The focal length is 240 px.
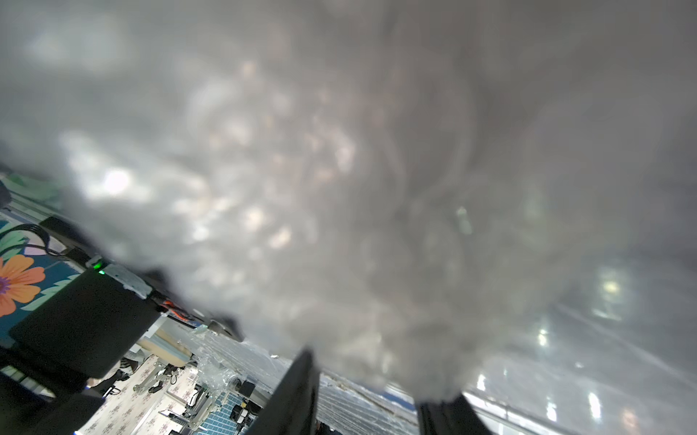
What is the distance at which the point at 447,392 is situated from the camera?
6.7 centimetres

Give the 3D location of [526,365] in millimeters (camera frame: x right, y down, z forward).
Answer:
(62, 50, 86)

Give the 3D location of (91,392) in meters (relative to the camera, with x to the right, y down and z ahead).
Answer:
(-0.183, 0.117, 0.172)

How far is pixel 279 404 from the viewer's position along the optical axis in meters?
0.064

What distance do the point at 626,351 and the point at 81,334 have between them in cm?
28.9

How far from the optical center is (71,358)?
0.167 metres

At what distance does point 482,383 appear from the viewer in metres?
0.102

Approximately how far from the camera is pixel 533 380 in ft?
0.290

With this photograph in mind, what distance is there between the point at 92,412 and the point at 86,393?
14 millimetres

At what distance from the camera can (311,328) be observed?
11.8 centimetres

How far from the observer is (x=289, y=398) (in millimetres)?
66

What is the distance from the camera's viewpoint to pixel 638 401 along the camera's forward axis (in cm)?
7.1

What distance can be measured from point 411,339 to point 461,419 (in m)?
0.035

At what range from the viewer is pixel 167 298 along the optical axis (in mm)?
200

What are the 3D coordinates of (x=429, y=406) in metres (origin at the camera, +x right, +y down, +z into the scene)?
(0.023, 0.053, 0.072)
